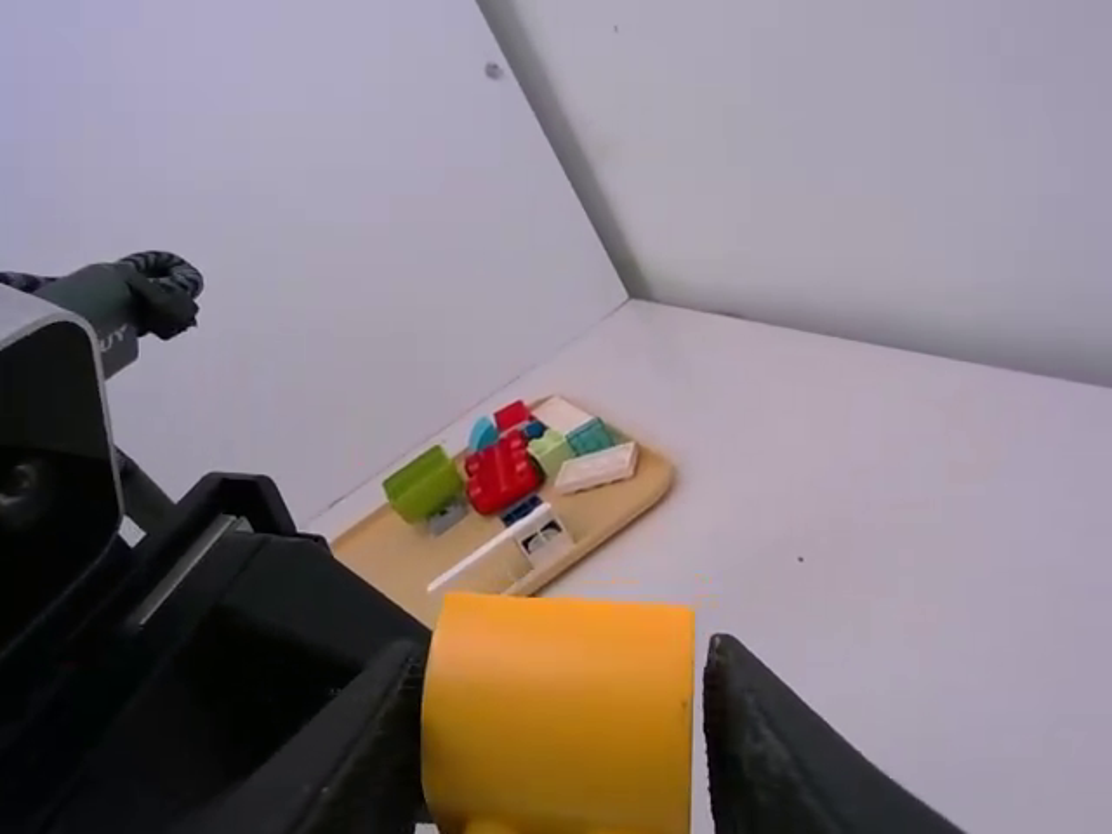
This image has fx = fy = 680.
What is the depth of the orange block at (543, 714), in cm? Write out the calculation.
True size ≈ 3.1 cm
Endpoints: (423, 714), (692, 714)
Size in the image = 692 - 423 = 269 px
Depth = focal length × true size / size in the image = 680 × 3.1 / 269 = 7.8 cm
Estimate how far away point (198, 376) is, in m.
0.677
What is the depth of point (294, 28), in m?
0.640
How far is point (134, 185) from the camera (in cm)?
62.0
